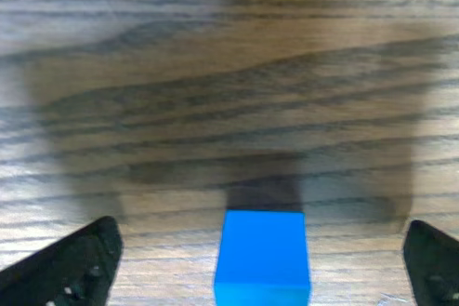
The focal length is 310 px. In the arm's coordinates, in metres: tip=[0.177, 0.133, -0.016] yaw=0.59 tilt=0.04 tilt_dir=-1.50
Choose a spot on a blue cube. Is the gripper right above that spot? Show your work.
Blue cube: at (263, 256)
Going straight down, the gripper lands at: (261, 235)
Error right in the picture ~ 0.001 m
Error up in the picture ~ 0.007 m, after correcting for the viewing angle (in raw pixels, the point is below the landing spot)
Picture right, in the arm's axes = (cos(yaw), sin(yaw)) = (cos(0.59), sin(0.59)) = (0.831, 0.556)
Picture up, in the arm's axes = (-sin(yaw), cos(yaw)) = (-0.556, 0.831)
Move = error right * picture right + error up * picture up = 0.001 * (0.831, 0.556) + 0.007 * (-0.556, 0.831) = (-0.003, 0.006) m
New position = tip + move = (0.177, 0.133) + (-0.003, 0.006) = (0.174, 0.139) m
Length of the move = sqrt((-0.003)**2 + 0.006**2) = 0.007 m
Lined up (within 0.02 m)? 0.007 < 0.02, so yes
